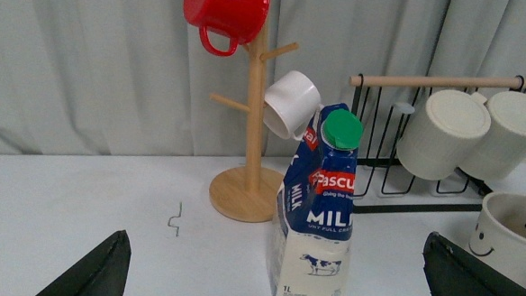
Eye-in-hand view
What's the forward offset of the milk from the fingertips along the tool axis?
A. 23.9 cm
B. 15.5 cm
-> B. 15.5 cm
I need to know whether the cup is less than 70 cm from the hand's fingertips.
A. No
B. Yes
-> B. Yes
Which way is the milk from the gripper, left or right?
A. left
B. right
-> B. right
